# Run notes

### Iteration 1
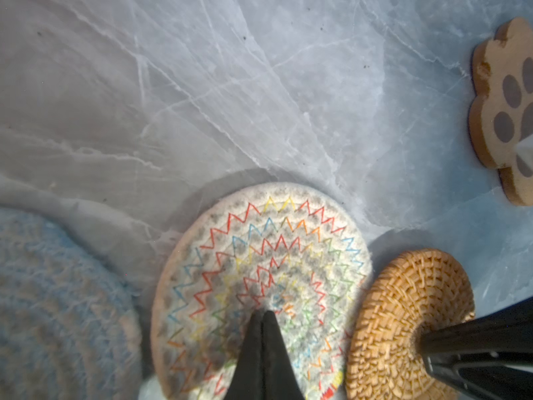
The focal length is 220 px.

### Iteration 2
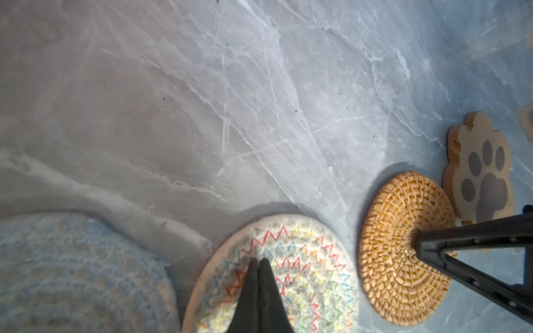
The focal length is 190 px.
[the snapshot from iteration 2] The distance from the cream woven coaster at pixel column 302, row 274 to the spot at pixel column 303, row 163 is 6.1cm.
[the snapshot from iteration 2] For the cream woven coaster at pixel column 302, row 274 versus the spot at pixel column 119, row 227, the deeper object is the cream woven coaster at pixel column 302, row 274.
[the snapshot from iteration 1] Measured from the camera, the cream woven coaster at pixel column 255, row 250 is 9.6cm away.
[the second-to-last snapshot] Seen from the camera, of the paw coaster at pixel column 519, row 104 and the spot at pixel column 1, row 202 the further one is the paw coaster at pixel column 519, row 104.
